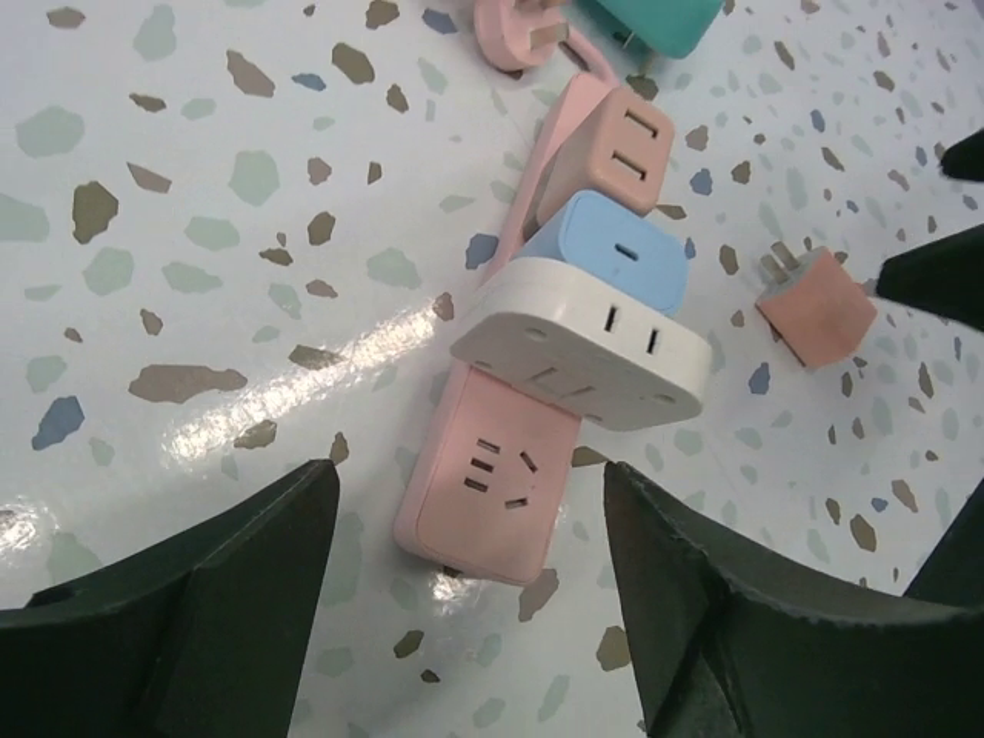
Q: If the plug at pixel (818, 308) had been mistakenly moved to exactly where the pink power strip is, which way would it need to go back in the image, right or left?
A: right
Q: If the plug is pushed straight away from the pink power strip, which way does the plug slide in the image, left or right?
A: right
Q: In the OpenGL convention, where the camera looks down the negative z axis, which object has the more negative z value, the pink power strip or the plug?
A: the plug
